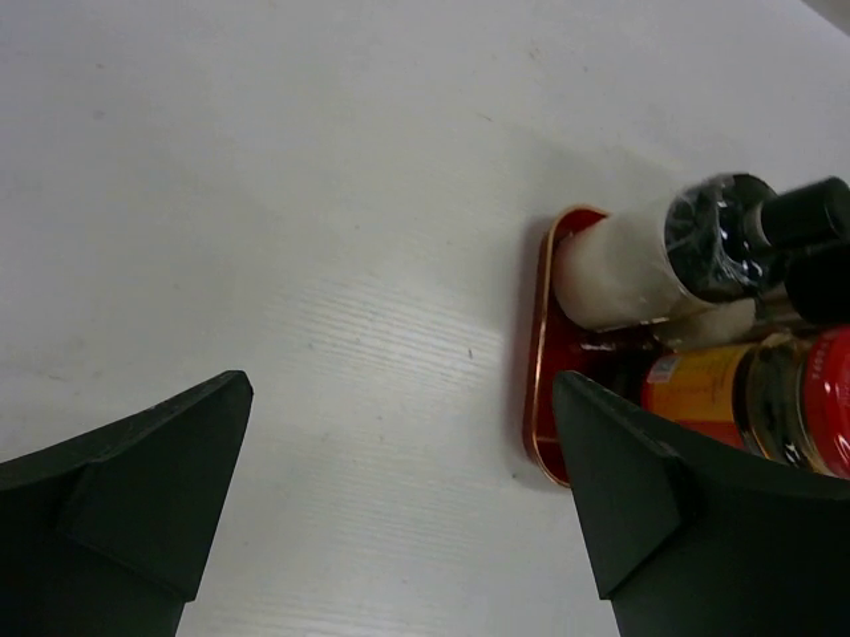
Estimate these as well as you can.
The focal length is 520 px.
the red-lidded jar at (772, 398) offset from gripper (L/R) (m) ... 0.152 right
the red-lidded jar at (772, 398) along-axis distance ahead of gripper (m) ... 0.029
